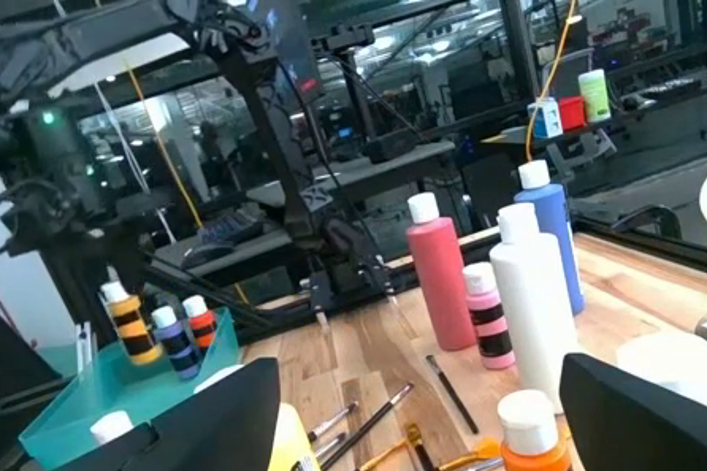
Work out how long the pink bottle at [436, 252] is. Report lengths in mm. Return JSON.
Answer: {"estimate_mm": 169}
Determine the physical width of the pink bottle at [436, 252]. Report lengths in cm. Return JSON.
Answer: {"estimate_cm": 4.5}
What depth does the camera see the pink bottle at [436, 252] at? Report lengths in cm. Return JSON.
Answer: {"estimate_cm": 51.7}
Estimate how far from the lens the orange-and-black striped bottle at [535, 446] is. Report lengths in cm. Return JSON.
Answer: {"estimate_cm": 24.7}
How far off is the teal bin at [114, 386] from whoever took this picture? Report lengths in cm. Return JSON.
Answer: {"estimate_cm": 71.4}
